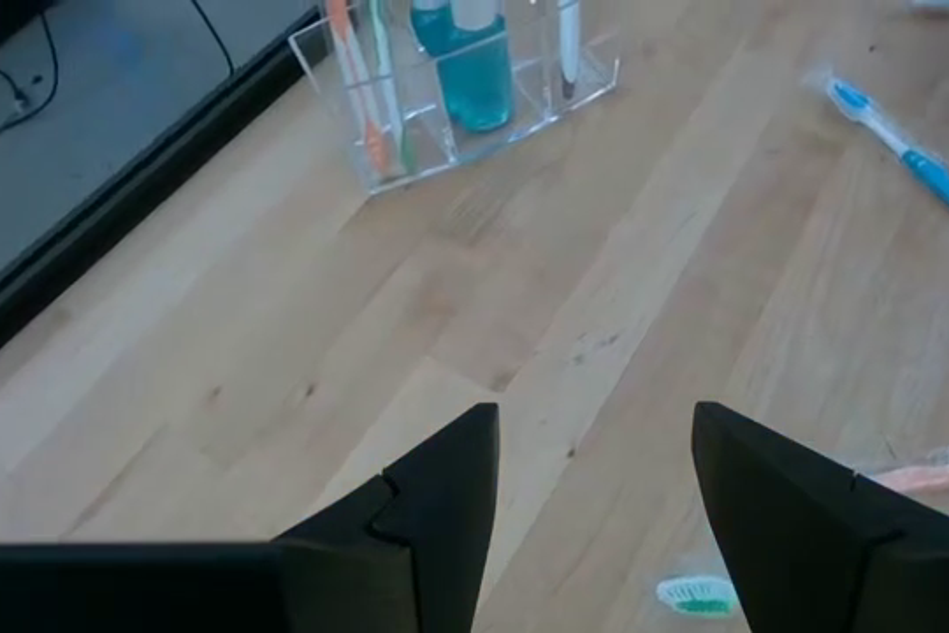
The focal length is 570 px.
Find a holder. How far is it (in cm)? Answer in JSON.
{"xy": [408, 141], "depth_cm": 32.7}
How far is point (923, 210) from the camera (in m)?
0.326
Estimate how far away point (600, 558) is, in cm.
25.1
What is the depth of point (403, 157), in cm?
33.7
